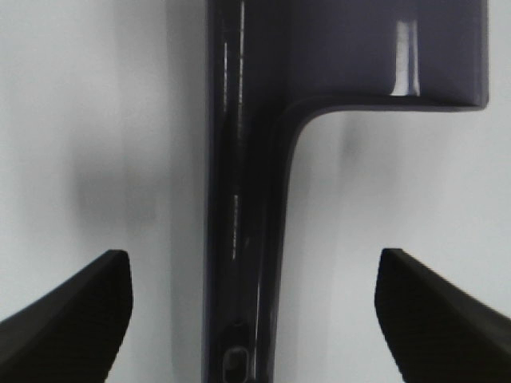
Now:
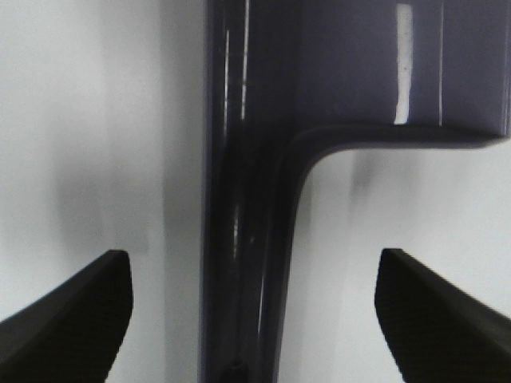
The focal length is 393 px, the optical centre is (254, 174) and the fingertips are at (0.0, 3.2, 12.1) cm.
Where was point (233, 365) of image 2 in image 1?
[235, 322]
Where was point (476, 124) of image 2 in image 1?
[452, 94]
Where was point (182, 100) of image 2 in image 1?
[185, 81]
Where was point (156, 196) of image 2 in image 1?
[164, 180]
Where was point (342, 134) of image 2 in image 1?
[329, 99]
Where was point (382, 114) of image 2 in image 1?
[366, 85]
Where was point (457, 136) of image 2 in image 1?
[438, 105]
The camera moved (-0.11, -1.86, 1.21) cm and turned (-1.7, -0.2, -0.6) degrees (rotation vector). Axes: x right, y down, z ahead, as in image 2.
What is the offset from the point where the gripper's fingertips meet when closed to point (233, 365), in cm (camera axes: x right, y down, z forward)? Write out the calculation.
In image 1: (235, 322)
Lens distortion: small
Without the rotation = (235, 322) rotated by (1.7, 0.2, 0.6) degrees = (235, 309)
Parallax in y = 309 − 365 = -56 px
Pixels from centre = 309 − 174 = 135 px
Depth = (focal length × move down − pixels from centre × move ahead) ÷ parallax = (393 × (-1.86) − 135 × 1.21) ÷ (-56) = (-730.98 − 163.35) ÷ (-56) = -894.33 ÷ (-56) = 16.0 cm
Right of the camera = (x − centre x) × depth ÷ focal length = (233 − 254) × 16.0 ÷ 393 = -0.9 cm
Down from the camera = (y − centre y) × depth ÷ focal length = (365 − 174) × 16.0 ÷ 393 = 7.8 cm
From the fingertips = (right, down, depth) − fingertips = (-0.9, 7.8, 16.0) − (0.0, 3.2, 12.1) = (-0.9, 4.6, 3.9) cm
Is that point where the fingertips would close? no
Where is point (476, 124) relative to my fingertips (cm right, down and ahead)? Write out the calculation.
In image 1: (452, 94)
Lens distortion: small
Without the rotation = (452, 94) rotated by (1.7, 0.2, 0.6) degrees = (456, 84)
Parallax in y = 84 − 124 = -40 px
Pixels from centre = 84 − 174 = -90 px
Depth = (focal length × move down − pixels from centre × move ahead) ÷ parallax = (393 × (-1.86) − (-90) × 1.21) ÷ (-40) = (-730.98 − (-108.9)) ÷ (-40) = -622.08 ÷ (-40) = 15.6 cm
Right of the camera = (x − centre x) × depth ÷ focal length = (476 − 254) × 15.6 ÷ 393 = 8.8 cm
Down from the camera = (y − centre y) × depth ÷ focal length = (124 − 174) × 15.6 ÷ 393 = -2.0 cm
From the fingertips = (right, down, depth) − fingertips = (8.8, -2.0, 15.6) − (0.0, 3.2, 12.1) = (8.8, -5.2, 3.5) cm
Is that point where the fingertips would close? no
